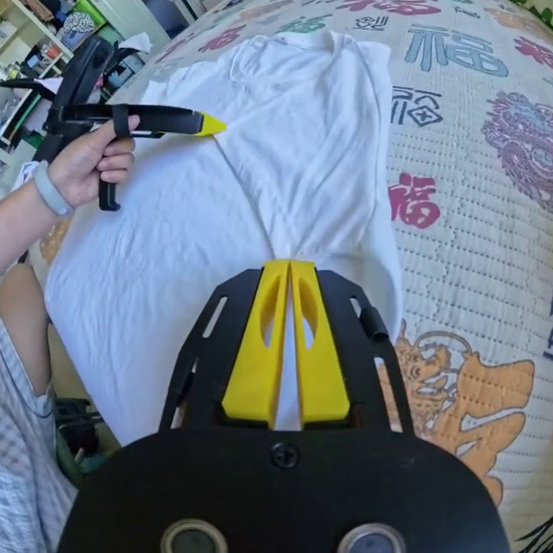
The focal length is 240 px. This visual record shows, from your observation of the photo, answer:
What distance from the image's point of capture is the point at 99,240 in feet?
0.948

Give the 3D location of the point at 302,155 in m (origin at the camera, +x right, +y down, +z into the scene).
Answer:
(0.022, -0.104, 0.196)

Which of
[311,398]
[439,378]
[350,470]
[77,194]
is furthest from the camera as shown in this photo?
[77,194]

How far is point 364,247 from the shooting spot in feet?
0.519

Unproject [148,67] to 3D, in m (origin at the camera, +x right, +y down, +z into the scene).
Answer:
(-0.446, -0.695, 0.576)

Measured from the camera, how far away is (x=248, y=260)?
7.39 inches

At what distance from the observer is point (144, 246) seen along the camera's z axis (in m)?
0.240

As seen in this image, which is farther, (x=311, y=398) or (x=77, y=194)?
(x=77, y=194)

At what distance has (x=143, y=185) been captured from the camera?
0.904ft

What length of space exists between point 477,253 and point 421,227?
0.142ft

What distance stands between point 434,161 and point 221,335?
19.2 cm

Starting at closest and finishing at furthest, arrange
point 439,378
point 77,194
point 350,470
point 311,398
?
point 350,470
point 311,398
point 439,378
point 77,194

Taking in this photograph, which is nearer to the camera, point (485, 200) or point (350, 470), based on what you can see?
point (350, 470)

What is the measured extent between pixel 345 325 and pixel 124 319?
23.4 cm

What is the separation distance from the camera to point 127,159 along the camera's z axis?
21.7 cm

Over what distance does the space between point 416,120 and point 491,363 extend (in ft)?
0.660

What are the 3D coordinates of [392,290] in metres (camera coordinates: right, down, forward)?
(0.072, 0.009, 0.142)

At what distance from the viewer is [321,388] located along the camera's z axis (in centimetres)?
6.4

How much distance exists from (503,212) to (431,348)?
113mm

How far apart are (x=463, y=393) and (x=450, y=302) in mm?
58

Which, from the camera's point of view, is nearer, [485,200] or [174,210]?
[485,200]

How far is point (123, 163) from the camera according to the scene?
0.710 feet

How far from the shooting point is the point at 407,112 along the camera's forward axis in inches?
6.78
